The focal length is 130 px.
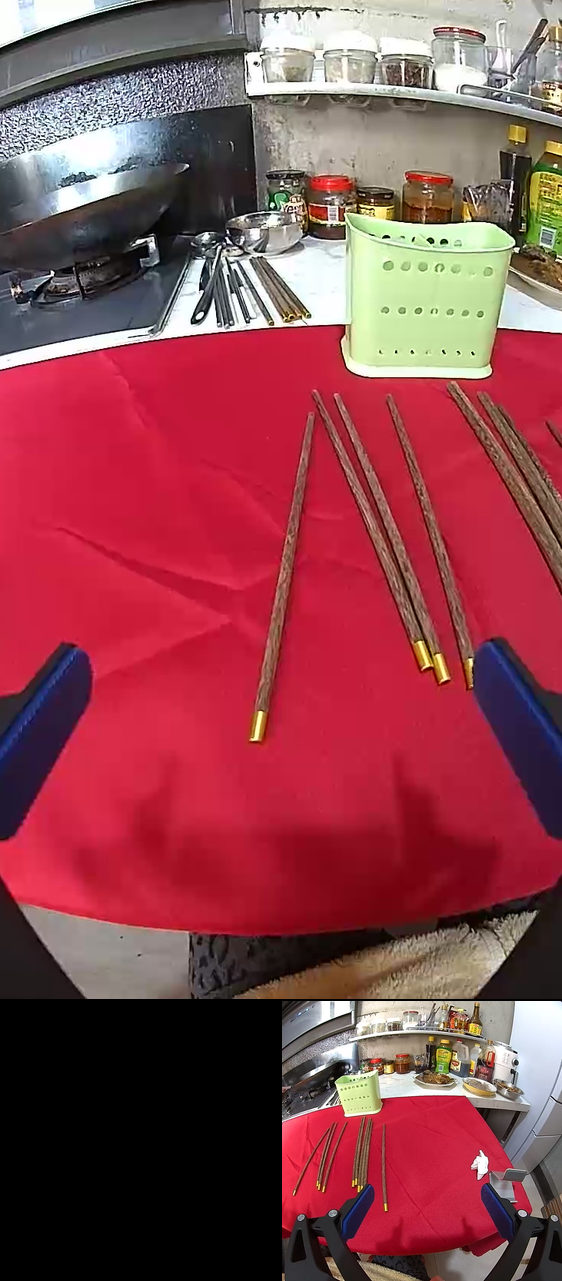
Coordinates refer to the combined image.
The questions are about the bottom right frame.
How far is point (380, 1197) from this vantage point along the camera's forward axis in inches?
9.23

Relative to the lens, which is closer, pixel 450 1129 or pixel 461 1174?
pixel 461 1174

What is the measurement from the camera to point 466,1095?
1.842 feet

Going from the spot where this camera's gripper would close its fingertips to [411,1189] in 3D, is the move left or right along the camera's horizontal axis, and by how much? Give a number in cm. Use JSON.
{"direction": "left", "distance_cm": 2.8}

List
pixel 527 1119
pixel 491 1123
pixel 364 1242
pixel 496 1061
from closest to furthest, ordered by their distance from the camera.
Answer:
1. pixel 364 1242
2. pixel 496 1061
3. pixel 527 1119
4. pixel 491 1123

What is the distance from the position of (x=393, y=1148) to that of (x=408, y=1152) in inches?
1.61

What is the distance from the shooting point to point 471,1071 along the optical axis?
0.76 metres

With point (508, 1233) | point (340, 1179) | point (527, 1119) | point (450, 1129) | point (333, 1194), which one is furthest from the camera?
point (527, 1119)

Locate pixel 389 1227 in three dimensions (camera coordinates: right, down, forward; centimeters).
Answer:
(-6.0, 15.2, 19.3)

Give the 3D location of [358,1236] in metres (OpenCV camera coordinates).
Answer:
(-0.119, 0.170, 0.174)

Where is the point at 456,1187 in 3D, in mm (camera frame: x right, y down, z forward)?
(71, 95, 254)

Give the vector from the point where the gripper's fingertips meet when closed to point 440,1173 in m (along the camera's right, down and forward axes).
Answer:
(0.033, 0.026, 0.152)

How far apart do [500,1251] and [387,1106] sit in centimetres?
113.9

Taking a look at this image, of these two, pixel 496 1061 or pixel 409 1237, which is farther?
pixel 496 1061

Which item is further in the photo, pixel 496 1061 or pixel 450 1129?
pixel 496 1061

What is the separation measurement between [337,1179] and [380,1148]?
0.14 meters

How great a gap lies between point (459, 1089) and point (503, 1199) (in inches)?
24.60

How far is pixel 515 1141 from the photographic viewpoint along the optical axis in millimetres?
820

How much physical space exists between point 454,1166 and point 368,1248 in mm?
251

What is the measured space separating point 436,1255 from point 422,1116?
2.730 feet

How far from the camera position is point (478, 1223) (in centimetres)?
19.6

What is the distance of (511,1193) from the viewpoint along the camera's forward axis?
0.759 feet

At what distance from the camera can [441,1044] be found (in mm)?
681

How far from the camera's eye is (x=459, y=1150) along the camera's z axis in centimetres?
32.7

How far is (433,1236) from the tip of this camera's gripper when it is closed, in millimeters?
133

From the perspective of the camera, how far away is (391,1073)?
78.5 cm

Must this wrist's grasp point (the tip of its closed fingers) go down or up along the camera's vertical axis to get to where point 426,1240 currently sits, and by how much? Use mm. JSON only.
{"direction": "down", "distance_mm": 125}
